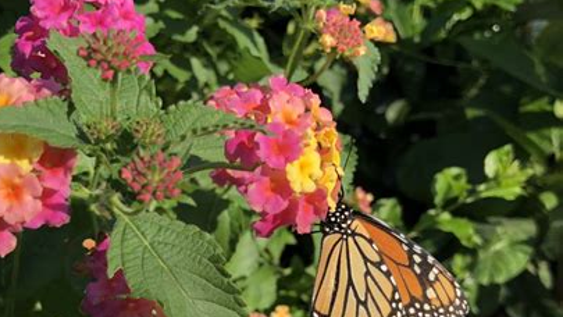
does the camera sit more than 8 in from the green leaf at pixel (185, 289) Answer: Yes.
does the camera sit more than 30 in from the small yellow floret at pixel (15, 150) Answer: No.
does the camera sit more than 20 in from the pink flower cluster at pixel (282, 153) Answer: No.
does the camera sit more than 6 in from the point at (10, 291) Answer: Yes.
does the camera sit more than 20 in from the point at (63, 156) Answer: No.
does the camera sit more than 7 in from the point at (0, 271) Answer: Yes.
